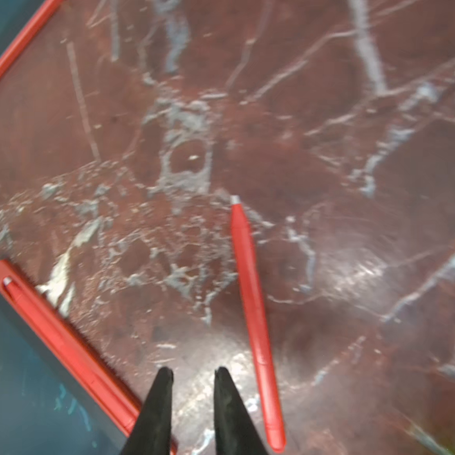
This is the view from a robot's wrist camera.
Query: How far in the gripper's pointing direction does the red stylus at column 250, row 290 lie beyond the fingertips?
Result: 3.9 centimeters.
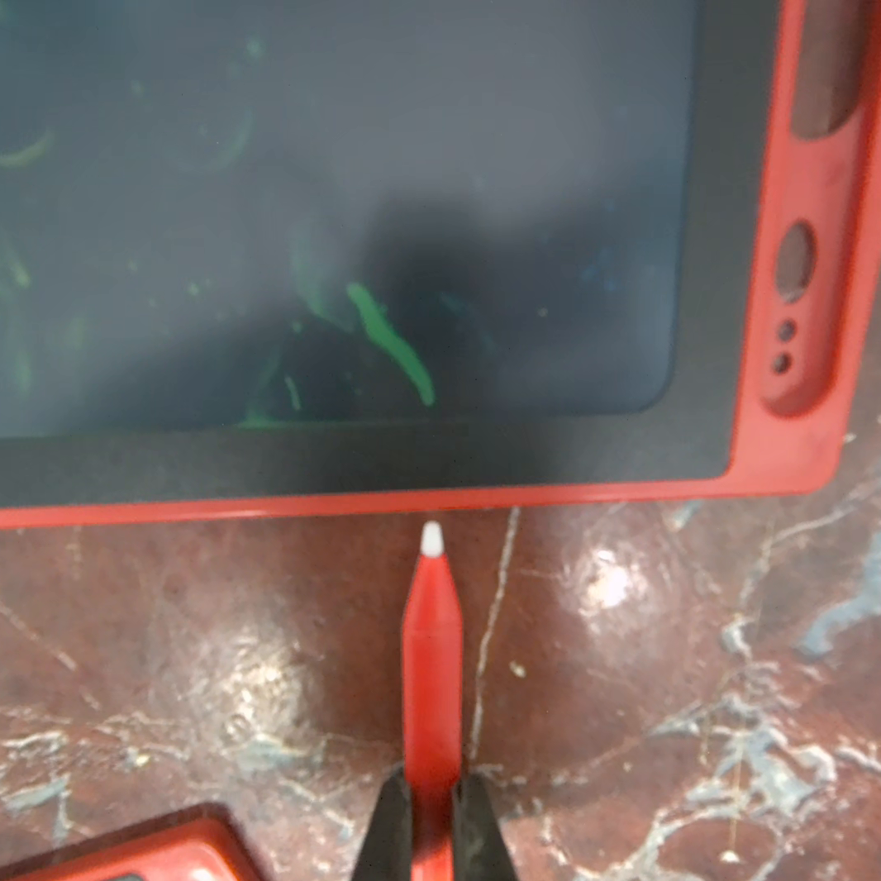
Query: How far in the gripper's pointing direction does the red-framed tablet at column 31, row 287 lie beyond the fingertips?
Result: 1.0 centimeters.
